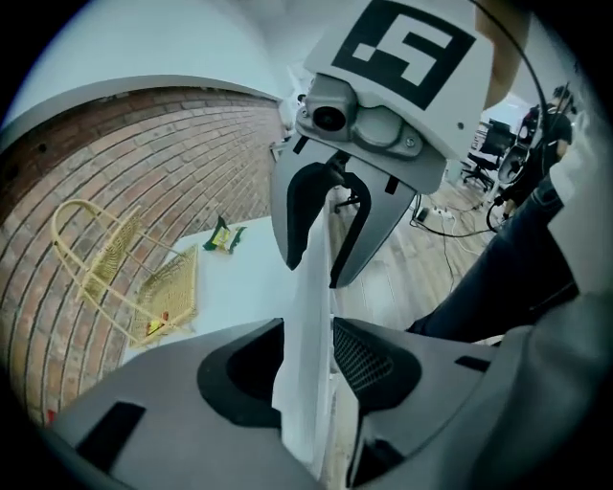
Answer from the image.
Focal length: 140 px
How far away from the viewer does the point at (276, 307) sit (millimetres)?
Answer:
Looks like 239 millimeters.
What distance is there between the point at (241, 247) and the point at (340, 153) (millimetres)?
Answer:
Close to 339 millimeters.
Please tell me whether the point at (362, 299) or the point at (273, 158) is farther from the camera.
Answer:
The point at (273, 158) is the farther one.
the point at (241, 247) vs the point at (340, 153), which is further away
Answer:
The more distant is the point at (241, 247).
Can you tell how far the point at (270, 293) is from the camera (millimetres)?
Answer:
Maybe 261 millimeters.
What depth does the camera see the point at (396, 155) at (millimetres)?
Answer:
82 millimeters.
Let me check the distance from the point at (270, 293) to the point at (362, 299). I need it in millimetres.
Answer:
Roughly 839 millimeters in a straight line.
